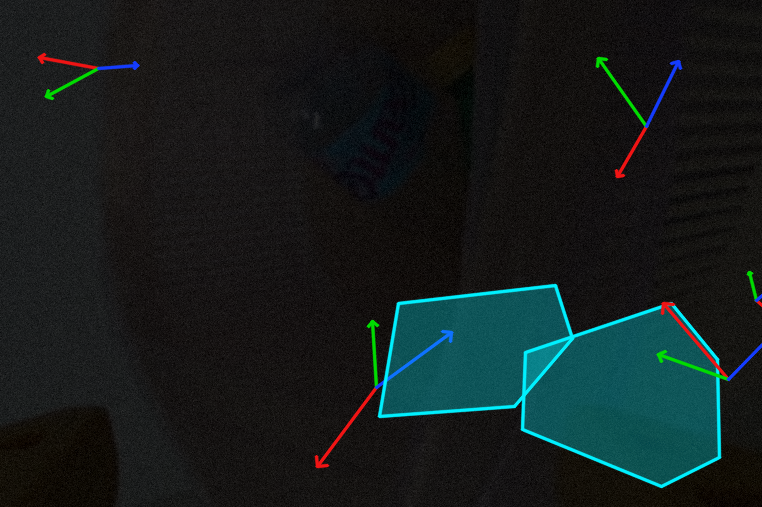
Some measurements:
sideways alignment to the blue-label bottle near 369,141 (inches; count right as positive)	0.5
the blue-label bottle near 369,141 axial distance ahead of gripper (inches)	8.7
